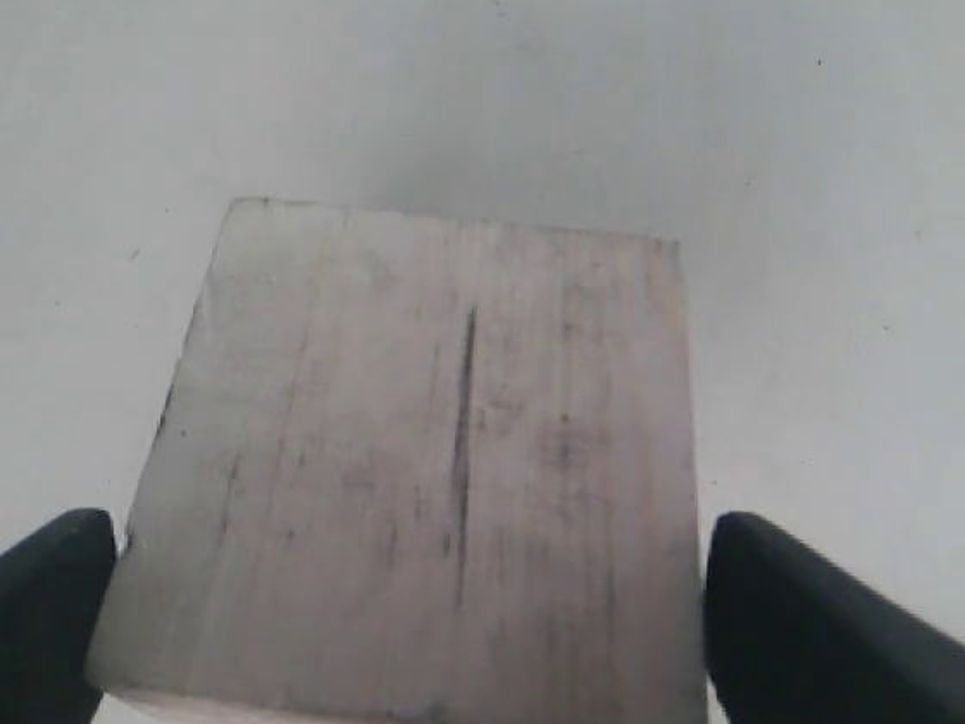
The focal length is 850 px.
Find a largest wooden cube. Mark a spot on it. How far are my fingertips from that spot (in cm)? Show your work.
Where the fingertips would meet: pixel (407, 560), depth ≈ 12.0 cm
Largest wooden cube: pixel (431, 455), depth ≈ 12.1 cm
Forward = object depth − fingertip depth = 12.1 − 12.0 = 0.1 cm
Right of the fingertips ≈ 0.3 cm
Down from the fingertips ≈ -1.5 cm
Total distance = √(forward² + right² + down²) = √(0.1² + 0.3² + (-1.5)²) = 1.5 cm
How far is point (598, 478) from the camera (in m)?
0.119
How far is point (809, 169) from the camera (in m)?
0.256
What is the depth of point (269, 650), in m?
0.108
